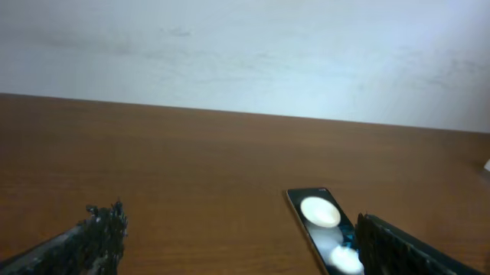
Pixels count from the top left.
**Question:** is the phone left of the jaws
True or false?
**Answer:** False

**Question:** How far must the jaws travel forward to reach the level of the phone? (Unit: centimeters) Round it. Leave out the unit.
**Answer:** 16

